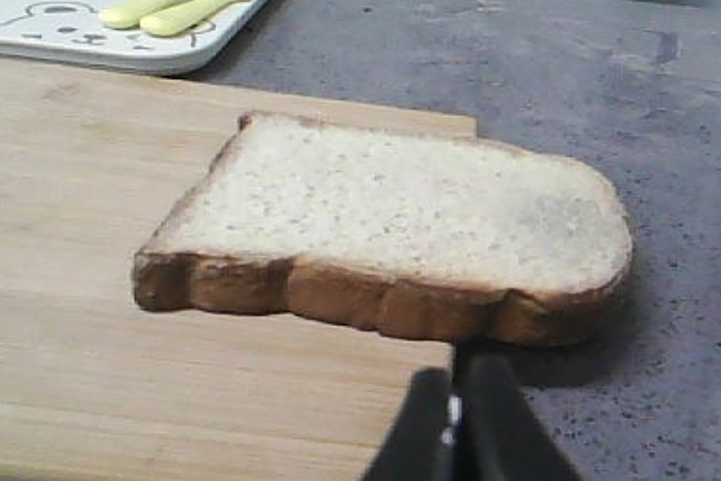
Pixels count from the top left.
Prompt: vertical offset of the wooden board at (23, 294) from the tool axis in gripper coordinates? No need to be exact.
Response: 5 cm down

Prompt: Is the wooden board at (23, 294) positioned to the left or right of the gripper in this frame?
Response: left

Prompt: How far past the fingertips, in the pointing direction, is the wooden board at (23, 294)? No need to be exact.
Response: 13 cm

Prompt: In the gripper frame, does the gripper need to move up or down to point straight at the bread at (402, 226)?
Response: down

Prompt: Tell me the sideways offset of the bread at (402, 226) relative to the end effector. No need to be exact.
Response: 2 cm left

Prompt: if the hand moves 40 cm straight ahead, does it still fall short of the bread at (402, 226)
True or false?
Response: false

